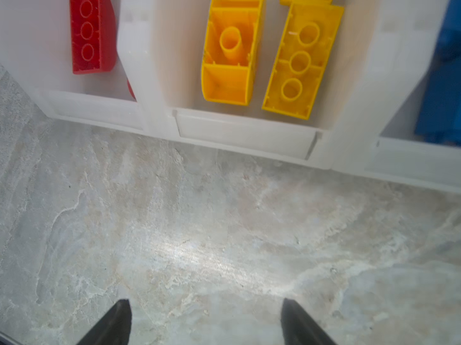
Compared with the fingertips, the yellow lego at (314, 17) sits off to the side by 70 millimeters to the right.
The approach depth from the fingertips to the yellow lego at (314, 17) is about 104 millimeters.
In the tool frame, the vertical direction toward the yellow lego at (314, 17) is up.
